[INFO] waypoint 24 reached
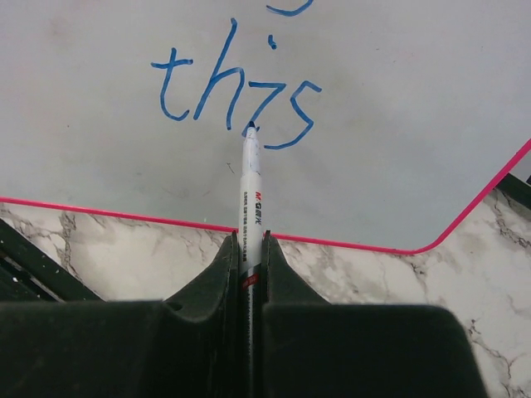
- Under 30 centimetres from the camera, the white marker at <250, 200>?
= yes
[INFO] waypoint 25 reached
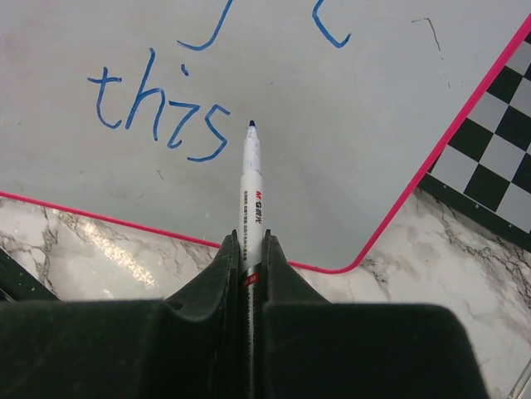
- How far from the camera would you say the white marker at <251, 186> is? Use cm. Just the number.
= 14.1
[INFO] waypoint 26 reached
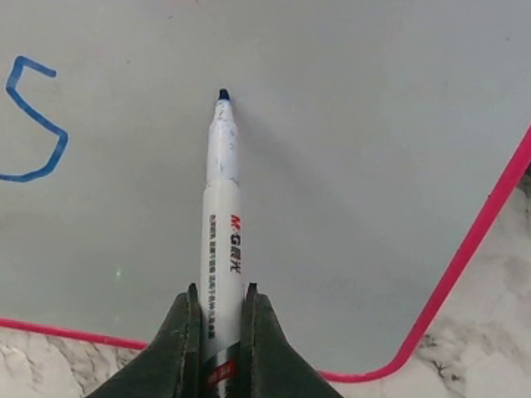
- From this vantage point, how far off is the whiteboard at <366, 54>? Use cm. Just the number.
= 17.2
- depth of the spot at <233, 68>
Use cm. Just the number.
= 17.5
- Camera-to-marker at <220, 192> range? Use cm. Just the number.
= 14.2
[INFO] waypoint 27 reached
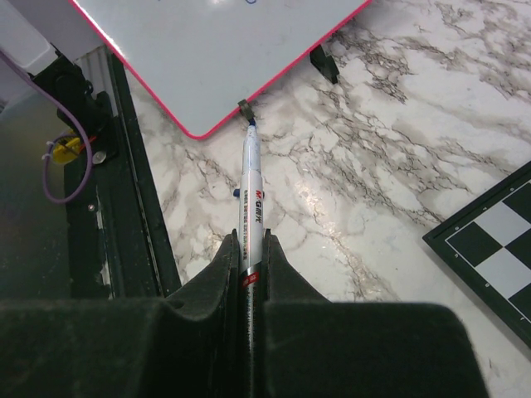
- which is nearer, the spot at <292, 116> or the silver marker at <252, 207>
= silver marker at <252, 207>
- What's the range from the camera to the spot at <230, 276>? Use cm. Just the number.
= 9.4
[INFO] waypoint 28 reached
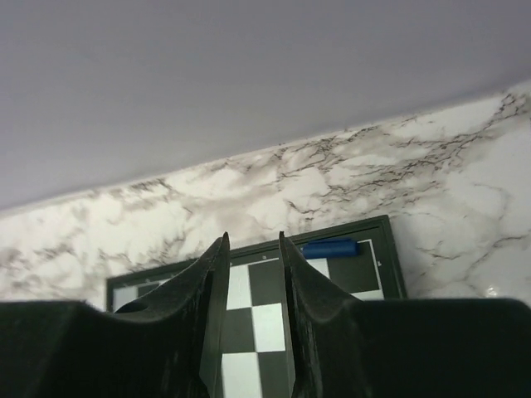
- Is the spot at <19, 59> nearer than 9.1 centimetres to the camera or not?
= no
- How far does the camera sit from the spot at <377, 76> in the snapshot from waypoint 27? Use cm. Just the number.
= 48.4
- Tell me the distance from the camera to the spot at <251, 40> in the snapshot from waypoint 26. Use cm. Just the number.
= 16.9
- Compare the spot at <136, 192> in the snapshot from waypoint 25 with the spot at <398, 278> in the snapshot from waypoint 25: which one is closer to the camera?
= spot at <136, 192> in the snapshot from waypoint 25
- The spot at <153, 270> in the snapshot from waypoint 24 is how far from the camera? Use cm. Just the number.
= 29.6
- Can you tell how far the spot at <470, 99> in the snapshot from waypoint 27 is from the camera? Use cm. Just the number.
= 42.0
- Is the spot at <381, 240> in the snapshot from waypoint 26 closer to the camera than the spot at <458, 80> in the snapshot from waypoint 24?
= no
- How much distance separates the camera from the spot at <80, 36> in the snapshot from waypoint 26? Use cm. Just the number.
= 16.9
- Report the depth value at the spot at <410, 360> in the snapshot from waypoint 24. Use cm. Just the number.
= 2.9
